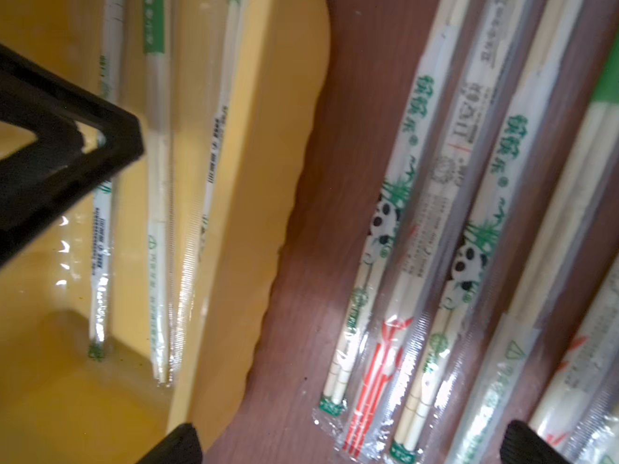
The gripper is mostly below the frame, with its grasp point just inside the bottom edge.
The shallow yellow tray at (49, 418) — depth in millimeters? The shallow yellow tray sits about 160 mm away.
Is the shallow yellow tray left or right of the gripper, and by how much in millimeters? Best guess: 156 mm to the left.
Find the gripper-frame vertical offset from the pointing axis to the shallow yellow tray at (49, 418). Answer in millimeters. Go 49 mm down.
